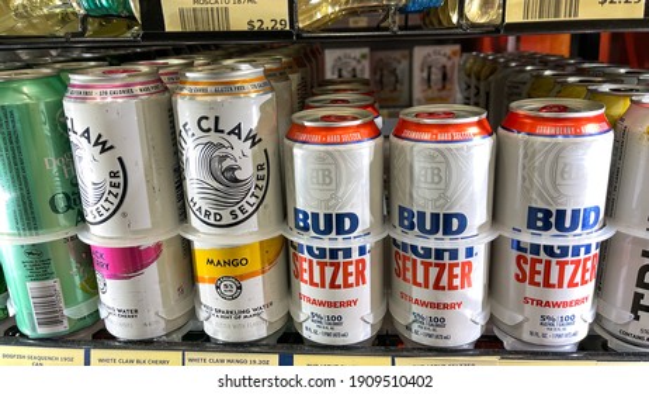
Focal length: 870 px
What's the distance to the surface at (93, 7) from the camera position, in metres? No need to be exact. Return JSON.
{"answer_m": 0.55}
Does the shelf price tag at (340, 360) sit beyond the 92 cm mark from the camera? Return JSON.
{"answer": false}
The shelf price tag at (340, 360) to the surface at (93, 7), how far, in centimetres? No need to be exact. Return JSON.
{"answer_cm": 28}
